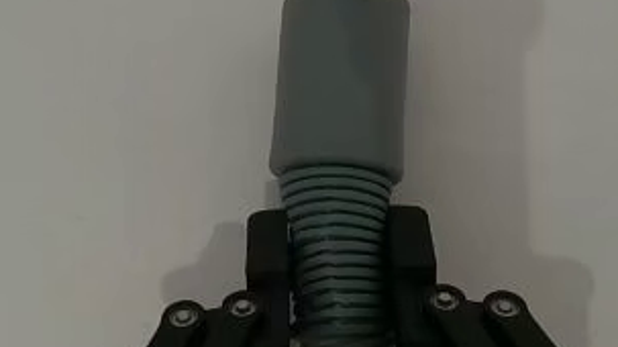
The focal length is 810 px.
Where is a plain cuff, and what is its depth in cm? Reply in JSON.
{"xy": [343, 76], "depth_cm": 17.5}
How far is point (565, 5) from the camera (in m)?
0.178
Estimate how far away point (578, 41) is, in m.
0.176
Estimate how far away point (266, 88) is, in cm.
18.7
